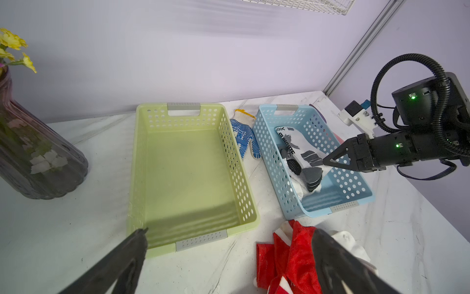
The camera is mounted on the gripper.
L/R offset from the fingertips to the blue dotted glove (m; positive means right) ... 0.04
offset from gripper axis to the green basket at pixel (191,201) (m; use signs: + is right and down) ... -0.09, 0.18
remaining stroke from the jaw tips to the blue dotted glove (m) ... 0.39
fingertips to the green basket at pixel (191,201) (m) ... 0.28
